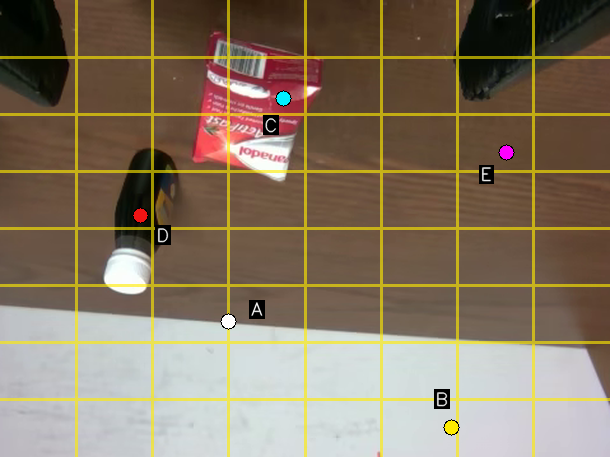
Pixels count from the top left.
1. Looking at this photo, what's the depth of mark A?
I'd say 0.580 m.
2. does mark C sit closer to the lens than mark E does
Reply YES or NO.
YES
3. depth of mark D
Mark D sits about 0.281 m away.
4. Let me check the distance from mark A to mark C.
It's about 0.405 m.
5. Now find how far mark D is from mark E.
About 0.281 m apart.
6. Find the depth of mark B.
Roughly 0.545 m from the viewpoint.
